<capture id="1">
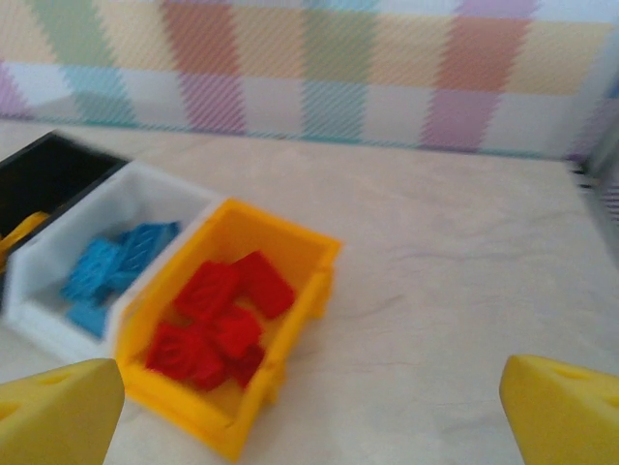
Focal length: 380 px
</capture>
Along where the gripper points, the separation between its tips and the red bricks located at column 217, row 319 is 7.2 inches.
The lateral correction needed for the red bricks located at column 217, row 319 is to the left.
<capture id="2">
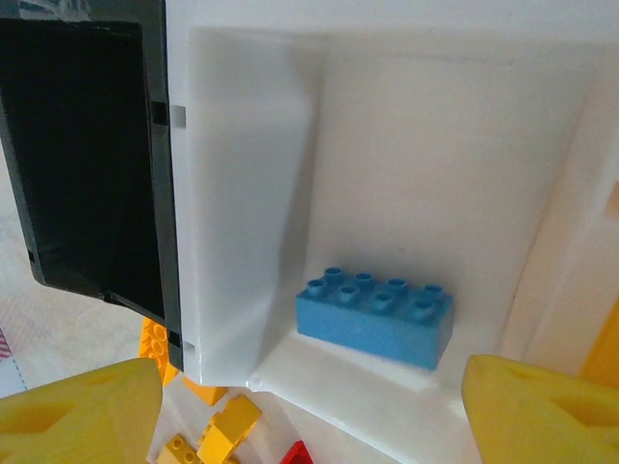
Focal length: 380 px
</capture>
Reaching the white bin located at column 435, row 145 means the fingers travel 2.0 inches right, 1.5 inches up and 3.3 inches forward.
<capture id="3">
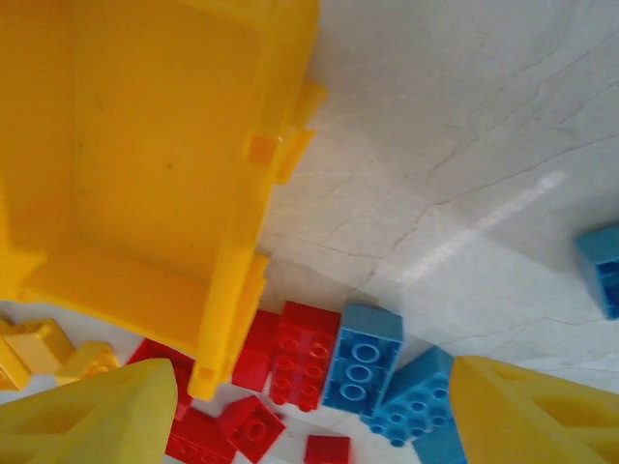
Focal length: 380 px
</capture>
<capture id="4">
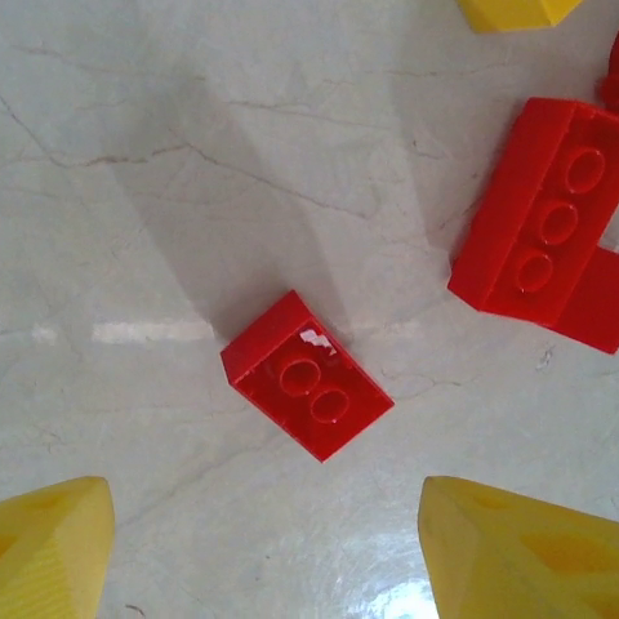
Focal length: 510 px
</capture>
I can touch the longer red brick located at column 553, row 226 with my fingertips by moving 3.5 inches right, 1.1 inches up and 3.2 inches forward.
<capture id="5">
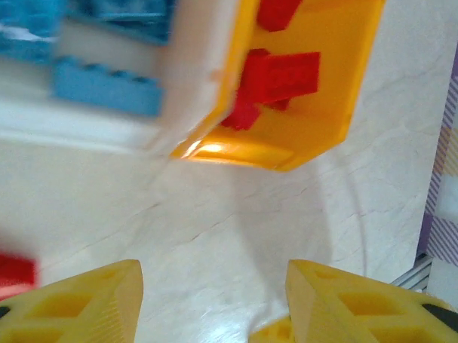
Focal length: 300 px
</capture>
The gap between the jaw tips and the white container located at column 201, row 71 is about 4.2 inches.
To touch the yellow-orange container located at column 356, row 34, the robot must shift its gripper 4.2 inches right, 2.5 inches up and 6.6 inches forward.
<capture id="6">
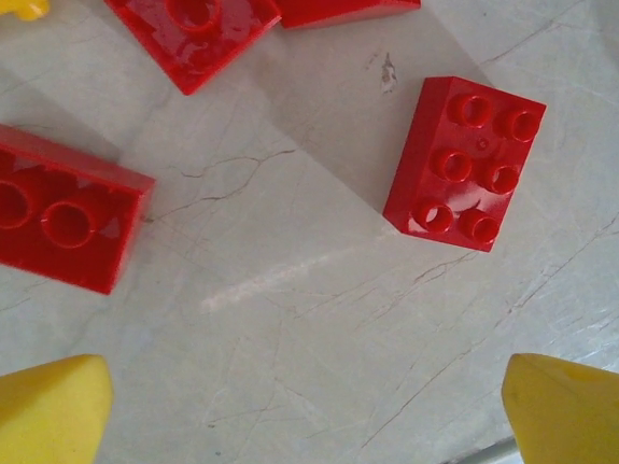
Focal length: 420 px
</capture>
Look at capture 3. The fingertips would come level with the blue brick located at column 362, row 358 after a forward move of 3.1 inches.
